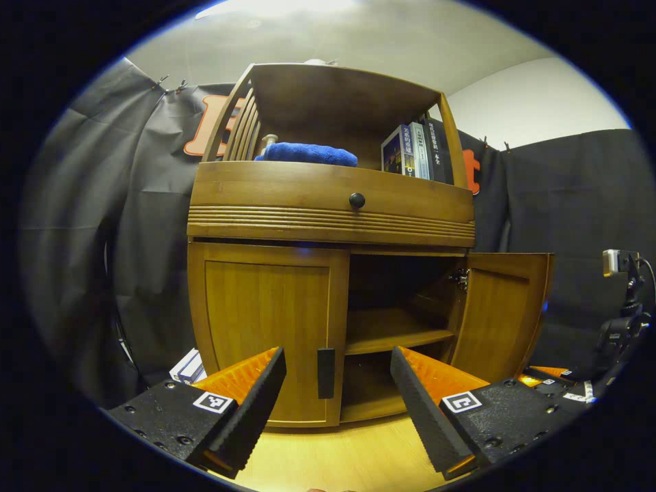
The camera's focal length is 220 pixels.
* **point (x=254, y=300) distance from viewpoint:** 332 mm
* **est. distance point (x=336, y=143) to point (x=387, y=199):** 503 mm
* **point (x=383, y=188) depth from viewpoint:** 356 mm
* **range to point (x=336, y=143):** 722 mm
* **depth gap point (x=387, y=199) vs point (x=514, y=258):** 114 mm
